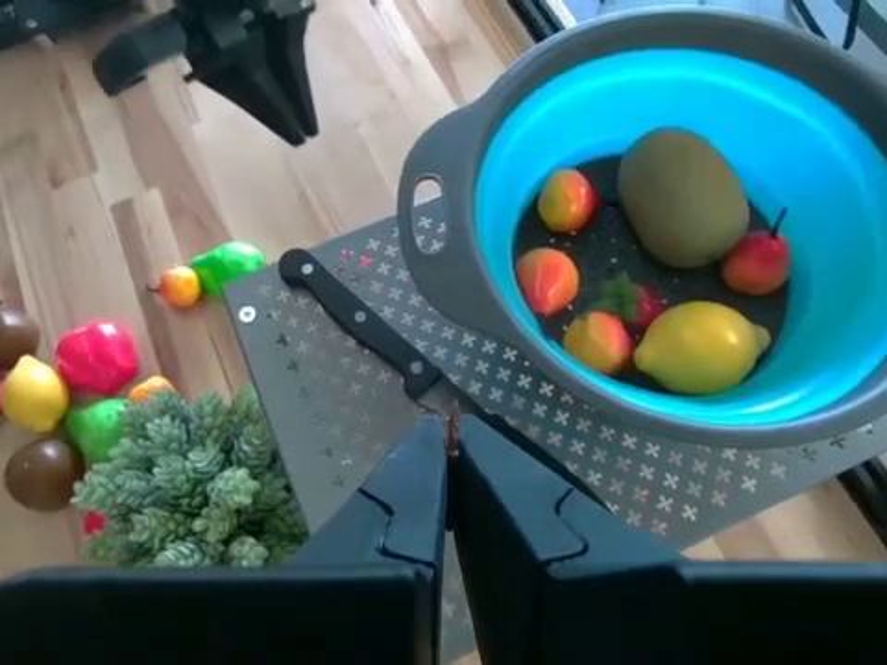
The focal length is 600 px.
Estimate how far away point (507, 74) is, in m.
0.26
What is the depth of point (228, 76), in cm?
35.8
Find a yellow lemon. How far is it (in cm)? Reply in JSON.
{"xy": [703, 344], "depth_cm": 25.7}
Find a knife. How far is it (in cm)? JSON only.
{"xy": [431, 388], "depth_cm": 29.4}
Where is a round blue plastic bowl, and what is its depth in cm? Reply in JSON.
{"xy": [810, 163], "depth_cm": 27.8}
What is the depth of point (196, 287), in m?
0.47
